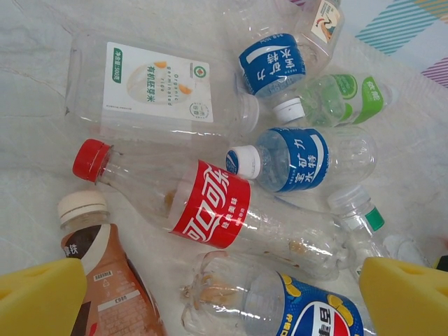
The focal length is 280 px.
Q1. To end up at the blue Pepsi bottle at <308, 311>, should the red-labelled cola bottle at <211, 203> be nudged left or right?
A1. right

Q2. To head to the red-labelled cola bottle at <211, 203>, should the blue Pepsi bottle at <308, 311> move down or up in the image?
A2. up

